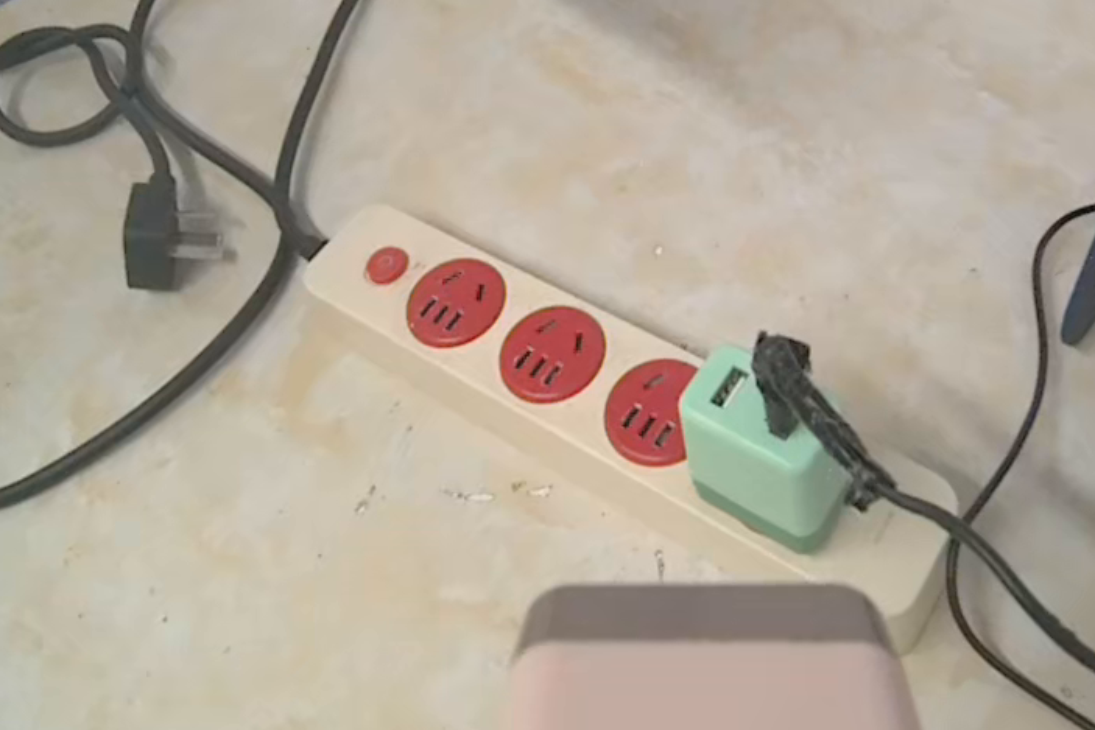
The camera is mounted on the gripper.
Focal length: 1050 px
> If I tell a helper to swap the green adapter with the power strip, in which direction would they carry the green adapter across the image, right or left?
left
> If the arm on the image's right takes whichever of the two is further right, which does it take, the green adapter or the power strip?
the green adapter
